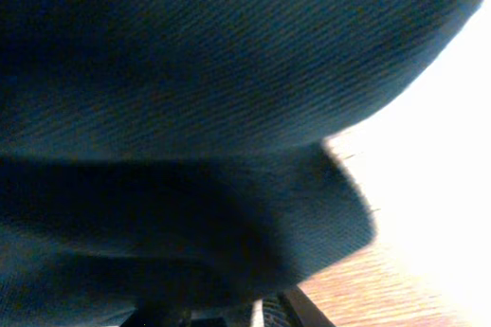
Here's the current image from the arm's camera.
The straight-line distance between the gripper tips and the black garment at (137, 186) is 4.1 cm.
